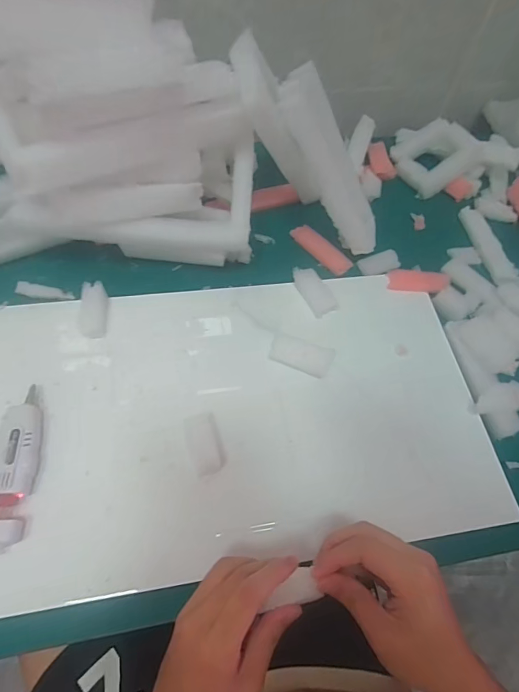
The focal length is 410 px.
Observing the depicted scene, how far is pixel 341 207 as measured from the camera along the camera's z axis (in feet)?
1.581

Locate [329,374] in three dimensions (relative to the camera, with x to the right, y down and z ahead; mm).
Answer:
(76, 30, 443)

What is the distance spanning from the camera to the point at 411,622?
0.274m

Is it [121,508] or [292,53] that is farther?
[292,53]

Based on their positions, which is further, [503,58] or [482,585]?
[482,585]

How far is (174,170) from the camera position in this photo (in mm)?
431

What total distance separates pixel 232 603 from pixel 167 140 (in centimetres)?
40.5

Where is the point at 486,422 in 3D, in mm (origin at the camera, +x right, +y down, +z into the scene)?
(240, 81, 436)

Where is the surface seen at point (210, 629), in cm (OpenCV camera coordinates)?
(-3.1, 18.2, 26.5)

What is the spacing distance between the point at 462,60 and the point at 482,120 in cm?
11.1

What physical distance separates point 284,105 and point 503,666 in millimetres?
1268

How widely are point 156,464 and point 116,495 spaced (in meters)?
0.044

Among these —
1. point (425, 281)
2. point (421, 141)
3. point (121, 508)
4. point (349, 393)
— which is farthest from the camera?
point (421, 141)

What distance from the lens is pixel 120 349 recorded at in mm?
446

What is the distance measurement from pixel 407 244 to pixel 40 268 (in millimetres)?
470

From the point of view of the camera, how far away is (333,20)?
0.552 m

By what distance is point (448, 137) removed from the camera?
60.4 cm

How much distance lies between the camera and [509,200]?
61.0 centimetres

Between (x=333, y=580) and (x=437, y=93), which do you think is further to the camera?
(x=437, y=93)

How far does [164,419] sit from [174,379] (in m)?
0.044

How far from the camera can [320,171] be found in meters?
0.458

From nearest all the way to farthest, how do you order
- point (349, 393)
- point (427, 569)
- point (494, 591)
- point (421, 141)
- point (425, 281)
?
point (427, 569), point (349, 393), point (425, 281), point (421, 141), point (494, 591)

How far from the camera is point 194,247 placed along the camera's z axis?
47.9cm
